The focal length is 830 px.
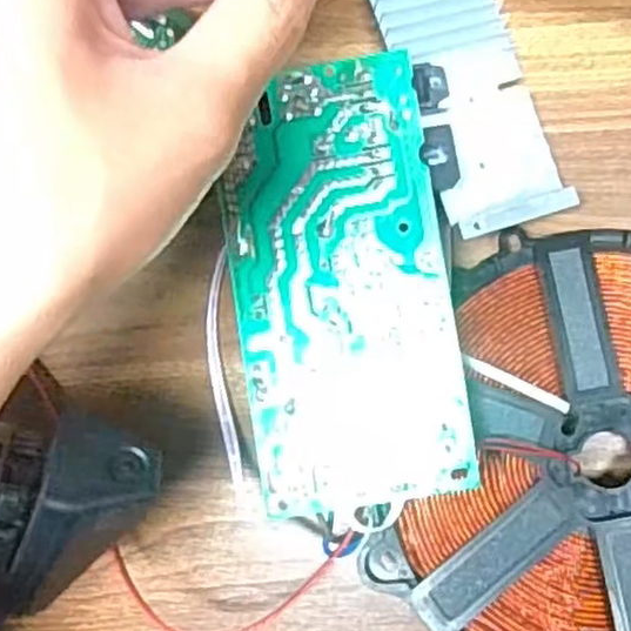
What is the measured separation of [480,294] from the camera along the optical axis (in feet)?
0.985

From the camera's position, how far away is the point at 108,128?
0.171 m

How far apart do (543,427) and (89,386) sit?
176 mm

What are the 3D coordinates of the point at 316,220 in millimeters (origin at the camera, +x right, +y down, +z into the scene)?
(1, -31, 276)

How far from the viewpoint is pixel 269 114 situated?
0.281 m

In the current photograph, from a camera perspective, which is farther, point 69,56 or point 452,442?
point 452,442

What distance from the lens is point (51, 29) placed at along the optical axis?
16.4 centimetres

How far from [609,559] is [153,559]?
170 mm

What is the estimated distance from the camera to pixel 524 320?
296 millimetres

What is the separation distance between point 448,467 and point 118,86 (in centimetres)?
15.4

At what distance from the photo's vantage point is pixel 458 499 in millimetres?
285

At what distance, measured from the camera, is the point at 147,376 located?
338mm

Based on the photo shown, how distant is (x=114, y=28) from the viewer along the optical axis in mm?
180

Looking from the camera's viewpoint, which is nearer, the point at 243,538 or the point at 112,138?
the point at 112,138

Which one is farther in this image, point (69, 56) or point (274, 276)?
point (274, 276)

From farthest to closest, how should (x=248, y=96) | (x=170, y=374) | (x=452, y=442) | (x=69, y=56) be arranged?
(x=170, y=374)
(x=452, y=442)
(x=248, y=96)
(x=69, y=56)

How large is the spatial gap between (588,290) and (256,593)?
0.548 ft

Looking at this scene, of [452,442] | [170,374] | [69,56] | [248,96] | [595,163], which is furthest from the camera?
[170,374]

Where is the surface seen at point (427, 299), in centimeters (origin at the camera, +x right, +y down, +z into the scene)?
(3.7, -0.5, 26.8)

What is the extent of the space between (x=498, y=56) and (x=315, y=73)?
0.072 m

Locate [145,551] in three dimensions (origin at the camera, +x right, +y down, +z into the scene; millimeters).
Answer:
(-63, 90, 330)

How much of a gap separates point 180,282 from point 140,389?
1.75 inches

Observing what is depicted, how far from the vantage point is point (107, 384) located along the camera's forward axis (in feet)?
1.111
